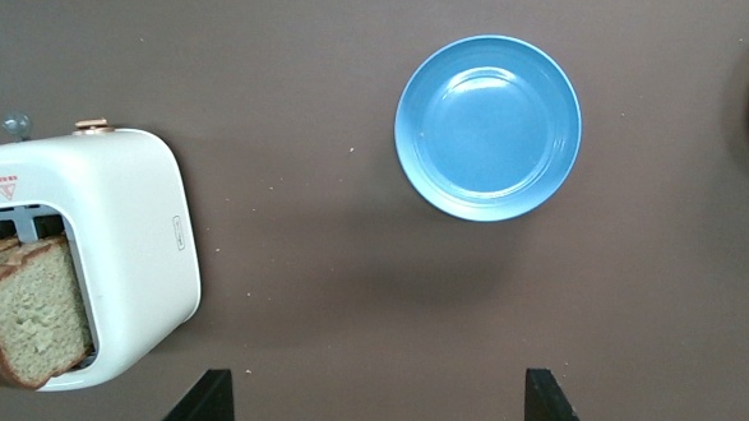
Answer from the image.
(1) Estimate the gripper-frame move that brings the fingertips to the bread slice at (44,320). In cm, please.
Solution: 28.9 centimetres left, 6.3 centimetres down and 22.8 centimetres forward.
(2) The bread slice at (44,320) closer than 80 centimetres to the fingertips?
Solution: Yes.
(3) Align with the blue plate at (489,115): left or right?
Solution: Right.
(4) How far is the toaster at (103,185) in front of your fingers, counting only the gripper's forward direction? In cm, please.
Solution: 26.6 centimetres.
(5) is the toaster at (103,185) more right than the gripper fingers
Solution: No.
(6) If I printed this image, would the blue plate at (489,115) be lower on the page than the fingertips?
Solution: No.
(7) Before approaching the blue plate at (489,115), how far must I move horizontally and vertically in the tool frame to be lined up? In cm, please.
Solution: 9.4 centimetres right and 11.2 centimetres up.
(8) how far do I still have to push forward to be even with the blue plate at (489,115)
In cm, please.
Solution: 38.9 centimetres.
